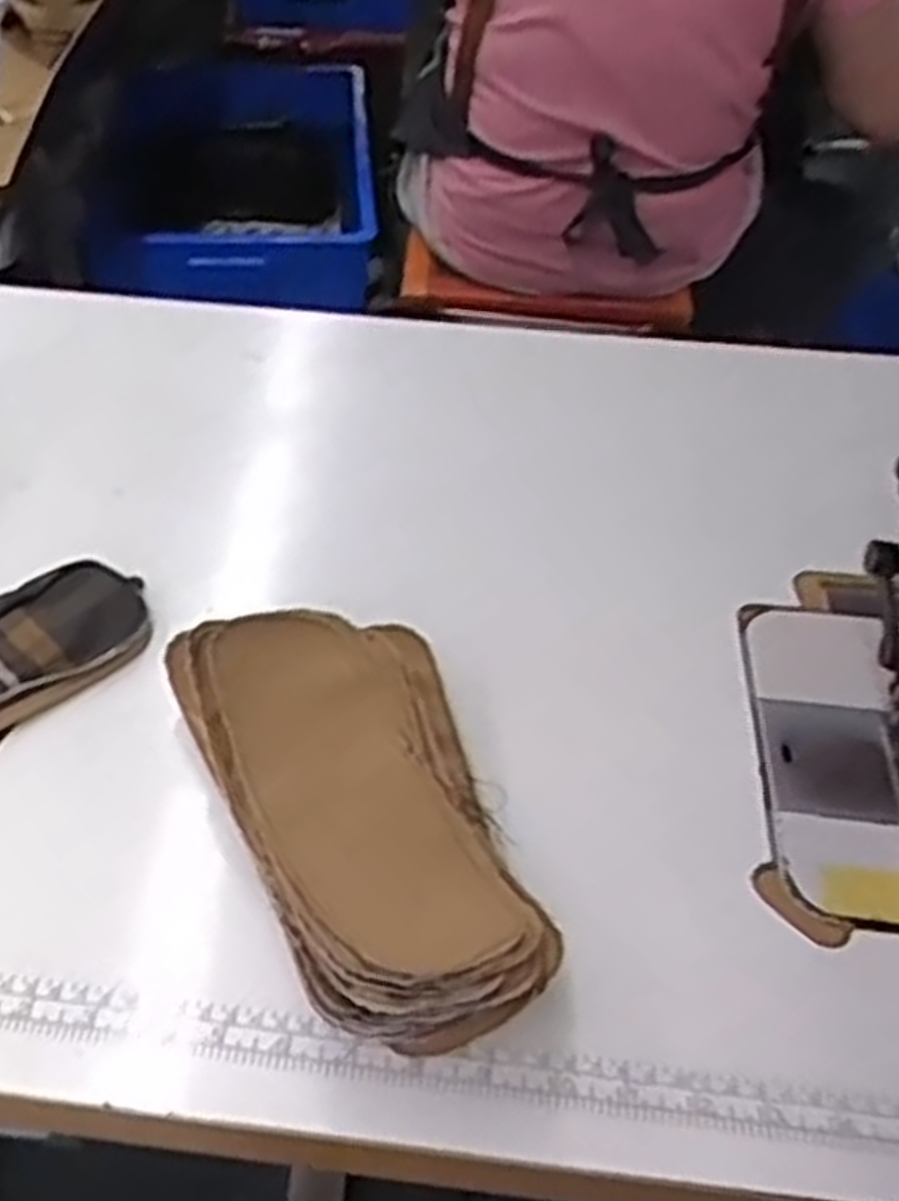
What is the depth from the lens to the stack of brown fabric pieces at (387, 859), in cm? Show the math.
Edge pixels: (269, 613), (467, 1043)
Physical size across the view ≈ 19.3 cm
Apparent size = √((467 − 269)² + (1043 − 613)²) = 473 px
Focal length ≈ 1160 px
Distance = focal length × physical size ÷ apparent size = 1160 × 19.3 ÷ 473 = 47.3 cm
